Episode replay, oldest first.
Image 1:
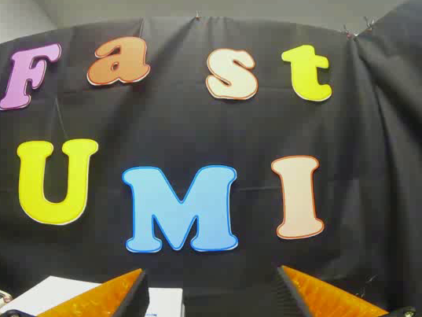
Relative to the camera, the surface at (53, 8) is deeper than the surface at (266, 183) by 75 cm.
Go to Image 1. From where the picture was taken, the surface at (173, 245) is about 73 cm away.
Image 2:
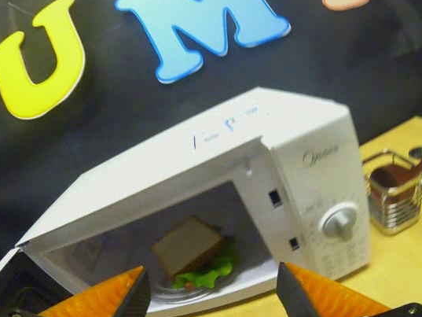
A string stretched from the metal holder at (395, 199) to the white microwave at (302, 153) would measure 22 cm.
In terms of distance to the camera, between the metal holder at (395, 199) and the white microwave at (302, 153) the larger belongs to the metal holder.
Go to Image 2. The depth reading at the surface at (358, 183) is 21 cm.
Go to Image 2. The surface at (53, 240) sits 24 cm from the camera.
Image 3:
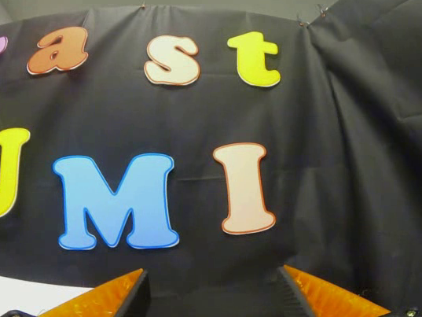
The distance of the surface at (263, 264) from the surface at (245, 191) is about 27 cm.
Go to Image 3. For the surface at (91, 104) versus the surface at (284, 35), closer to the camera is the surface at (91, 104).
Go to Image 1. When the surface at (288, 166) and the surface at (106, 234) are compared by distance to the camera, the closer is the surface at (106, 234).
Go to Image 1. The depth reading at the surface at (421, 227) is 57 cm.
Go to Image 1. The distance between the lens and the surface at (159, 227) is 74 cm.
